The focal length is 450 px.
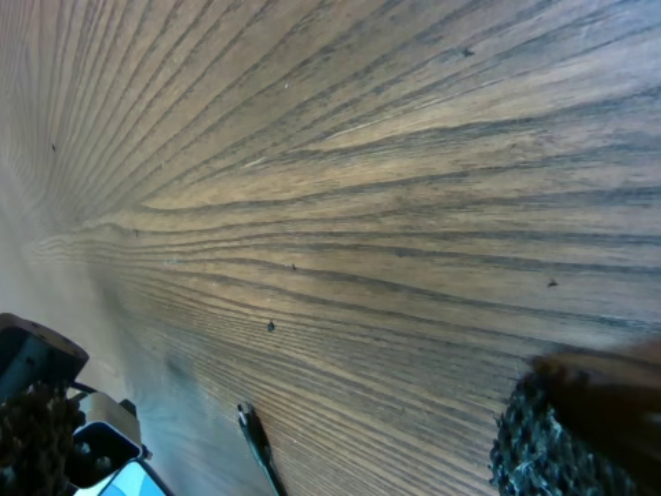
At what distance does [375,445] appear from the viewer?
0.151 m

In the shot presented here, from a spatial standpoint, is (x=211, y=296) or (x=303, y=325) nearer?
(x=303, y=325)

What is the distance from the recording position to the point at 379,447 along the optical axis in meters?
0.150

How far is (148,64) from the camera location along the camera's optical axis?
164 millimetres

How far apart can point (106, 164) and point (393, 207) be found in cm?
19.3

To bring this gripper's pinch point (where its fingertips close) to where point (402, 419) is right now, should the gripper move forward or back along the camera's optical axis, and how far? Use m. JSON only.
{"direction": "forward", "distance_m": 0.041}

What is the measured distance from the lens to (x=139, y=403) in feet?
1.386

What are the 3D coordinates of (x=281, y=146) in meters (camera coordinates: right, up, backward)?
(-0.014, 0.029, -0.128)

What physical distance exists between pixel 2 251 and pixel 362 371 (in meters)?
0.856

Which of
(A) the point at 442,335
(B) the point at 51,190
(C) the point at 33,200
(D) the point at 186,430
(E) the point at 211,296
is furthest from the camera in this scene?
(C) the point at 33,200

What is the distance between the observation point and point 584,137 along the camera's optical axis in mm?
75

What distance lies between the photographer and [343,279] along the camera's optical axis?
130mm

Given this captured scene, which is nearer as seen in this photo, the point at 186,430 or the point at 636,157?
the point at 636,157

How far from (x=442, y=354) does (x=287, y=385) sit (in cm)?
8.5

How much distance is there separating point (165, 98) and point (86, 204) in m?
0.173

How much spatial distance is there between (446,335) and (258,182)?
7.4 cm

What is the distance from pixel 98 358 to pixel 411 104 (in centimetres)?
52.9

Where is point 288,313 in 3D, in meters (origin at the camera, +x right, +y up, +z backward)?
(-0.015, -0.023, -0.159)

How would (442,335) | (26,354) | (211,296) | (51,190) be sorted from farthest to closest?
(51,190) → (26,354) → (211,296) → (442,335)

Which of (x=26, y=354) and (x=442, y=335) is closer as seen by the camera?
(x=442, y=335)

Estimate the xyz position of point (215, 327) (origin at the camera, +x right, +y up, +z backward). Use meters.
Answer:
(-0.056, -0.038, -0.211)

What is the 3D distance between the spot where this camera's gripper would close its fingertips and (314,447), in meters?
0.101

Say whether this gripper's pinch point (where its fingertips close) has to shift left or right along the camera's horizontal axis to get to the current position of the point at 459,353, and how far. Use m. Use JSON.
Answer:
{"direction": "right", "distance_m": 0.039}

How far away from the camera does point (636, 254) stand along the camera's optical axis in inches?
2.99

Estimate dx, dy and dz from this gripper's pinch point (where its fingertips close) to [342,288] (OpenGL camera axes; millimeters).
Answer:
(12, 23, -38)

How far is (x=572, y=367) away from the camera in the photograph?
0.300 ft

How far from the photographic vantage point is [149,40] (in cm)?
15.7
